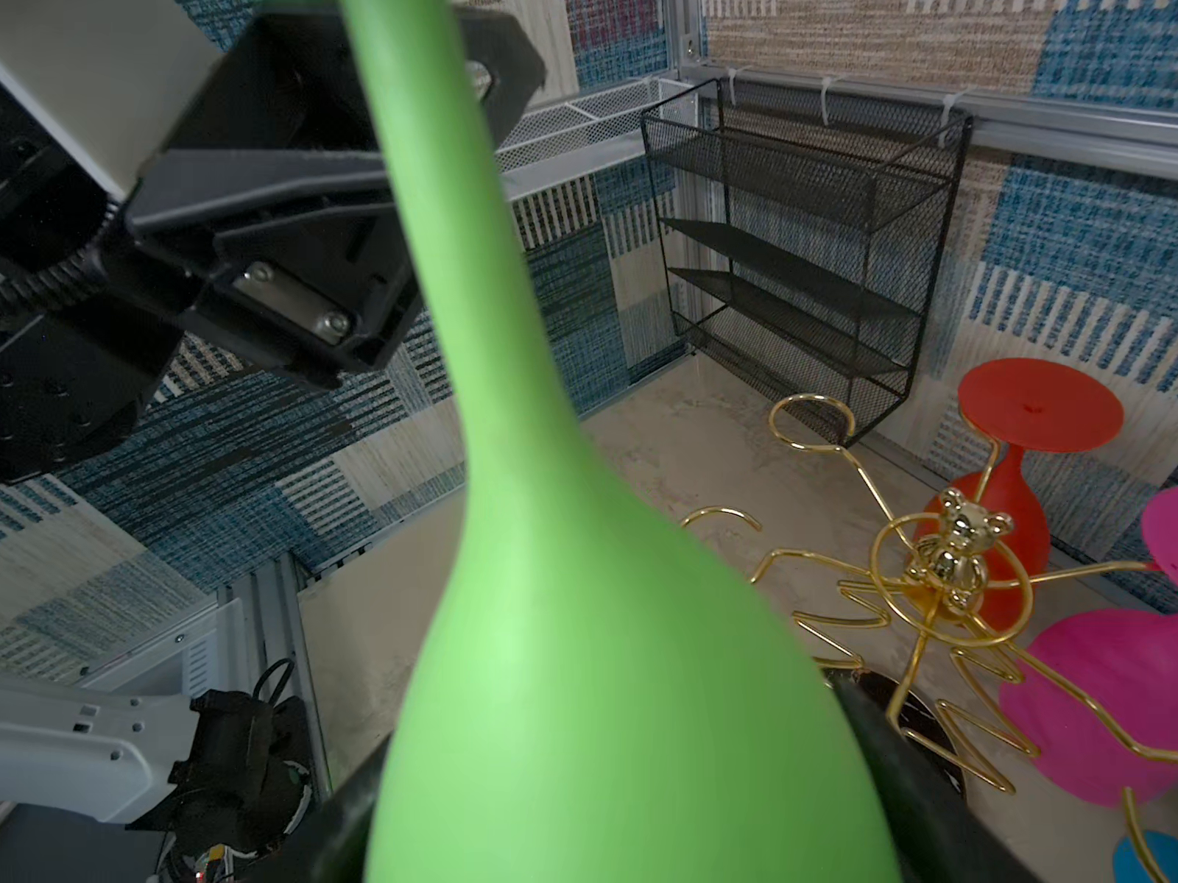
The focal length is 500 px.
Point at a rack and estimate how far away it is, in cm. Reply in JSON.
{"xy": [807, 231], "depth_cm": 66.0}
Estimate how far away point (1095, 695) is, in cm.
25.8
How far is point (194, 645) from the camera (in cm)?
60.7
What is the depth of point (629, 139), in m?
0.629
